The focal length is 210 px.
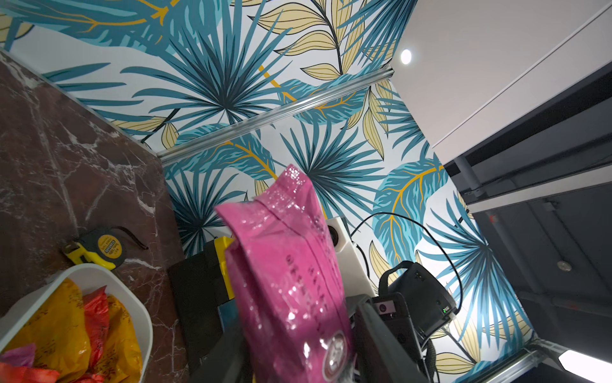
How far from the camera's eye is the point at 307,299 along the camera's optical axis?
75mm

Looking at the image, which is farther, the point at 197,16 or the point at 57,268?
the point at 197,16

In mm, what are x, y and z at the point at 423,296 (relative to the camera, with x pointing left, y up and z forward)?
(-130, -109, 236)

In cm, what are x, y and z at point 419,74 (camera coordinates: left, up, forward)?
(-42.5, 40.3, 79.0)

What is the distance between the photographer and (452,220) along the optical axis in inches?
30.44

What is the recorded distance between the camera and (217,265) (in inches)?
20.83

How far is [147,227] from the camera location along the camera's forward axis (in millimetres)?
529

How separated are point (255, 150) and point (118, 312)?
0.591m

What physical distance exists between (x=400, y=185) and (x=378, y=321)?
783 mm

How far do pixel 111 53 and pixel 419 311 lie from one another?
68.0 centimetres

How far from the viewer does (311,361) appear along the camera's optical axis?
0.070 m

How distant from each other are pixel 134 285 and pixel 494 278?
1.049m

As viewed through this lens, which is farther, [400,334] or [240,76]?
[240,76]

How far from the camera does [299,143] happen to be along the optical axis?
2.680 feet

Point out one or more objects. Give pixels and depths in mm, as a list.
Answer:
- yellow tape measure (103, 248): 344 mm

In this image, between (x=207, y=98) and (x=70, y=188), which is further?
(x=207, y=98)

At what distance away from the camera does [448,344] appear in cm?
68.6

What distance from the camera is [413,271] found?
0.835 ft
